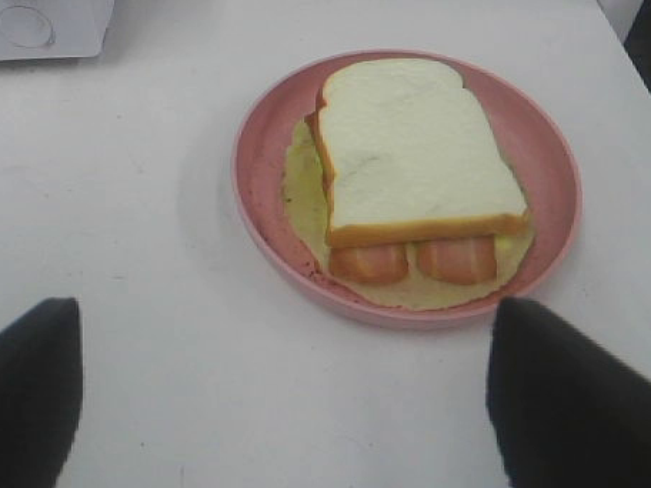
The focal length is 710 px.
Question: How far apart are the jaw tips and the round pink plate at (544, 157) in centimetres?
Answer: 36.8 cm.

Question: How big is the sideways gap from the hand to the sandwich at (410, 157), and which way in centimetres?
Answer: Right 7.6 cm.

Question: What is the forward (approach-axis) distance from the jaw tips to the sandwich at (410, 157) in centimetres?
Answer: 27.8 cm.

